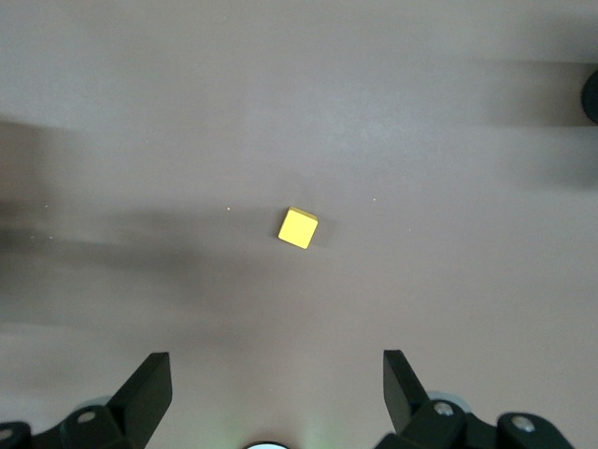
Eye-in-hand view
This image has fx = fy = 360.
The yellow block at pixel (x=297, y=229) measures 4.9 centimeters across.
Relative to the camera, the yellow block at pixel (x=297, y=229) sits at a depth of 56.6 centimeters.
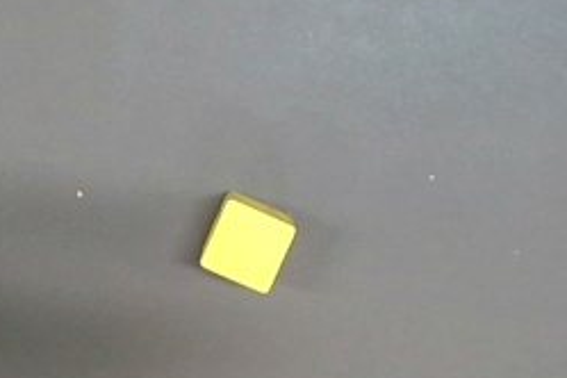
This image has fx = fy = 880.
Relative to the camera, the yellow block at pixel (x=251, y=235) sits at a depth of 56.9 centimeters.
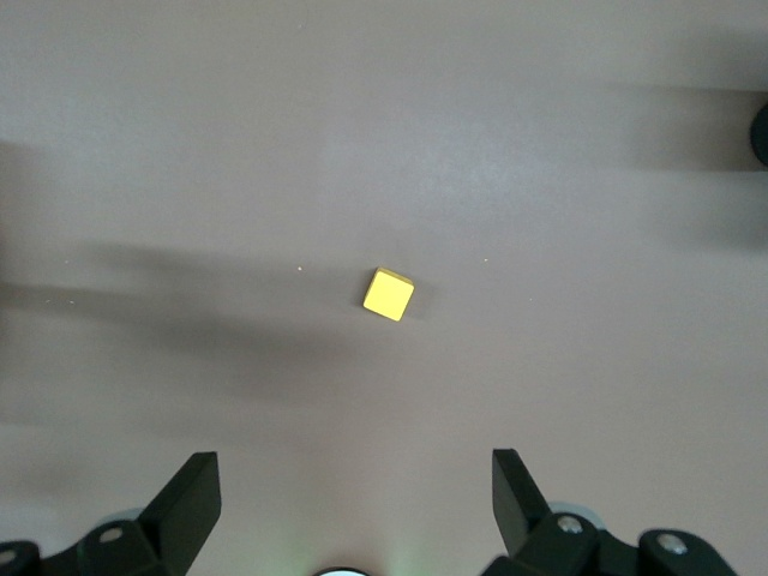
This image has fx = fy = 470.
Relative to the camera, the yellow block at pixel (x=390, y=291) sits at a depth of 56.9 centimeters.
